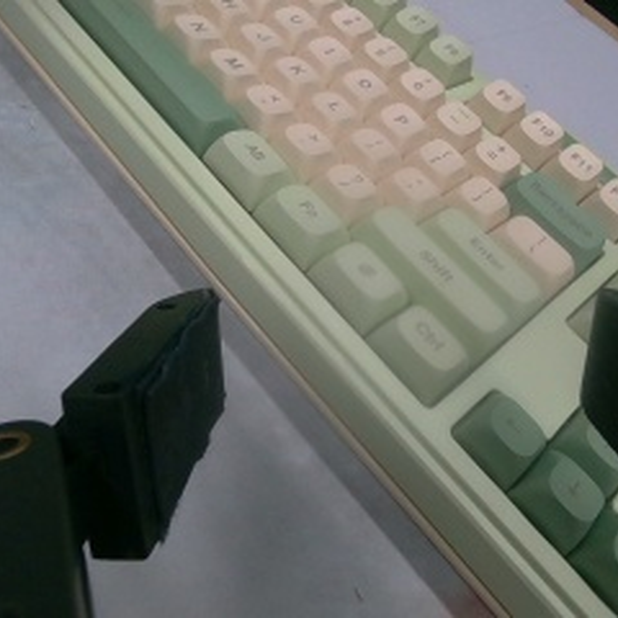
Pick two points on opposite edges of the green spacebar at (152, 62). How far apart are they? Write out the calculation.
Actual span ~ 1.7 cm
Endpoints: (131, 82), (171, 46)
Span in the image = sqrt((171 - 131)**2 + (82 - 46)**2) = 54 px
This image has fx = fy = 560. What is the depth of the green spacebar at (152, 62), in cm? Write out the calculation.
Depth = focal length * actual span / span in the image = 560 * 1.7 / 54 = 17.6 cm
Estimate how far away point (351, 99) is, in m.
0.188
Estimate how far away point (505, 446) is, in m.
0.128
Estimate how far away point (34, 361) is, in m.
0.130
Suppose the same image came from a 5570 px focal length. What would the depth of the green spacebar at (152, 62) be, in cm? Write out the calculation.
Depth = focal length * actual span / span in the image = 5570 * 1.7 / 54 = 175.4 cm
